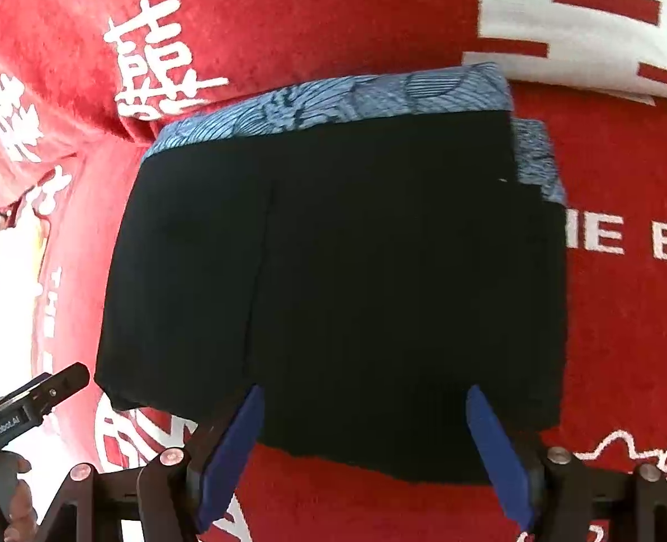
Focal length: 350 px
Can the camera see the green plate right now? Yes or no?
No
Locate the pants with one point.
(340, 286)
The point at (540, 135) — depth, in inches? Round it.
~6 inches
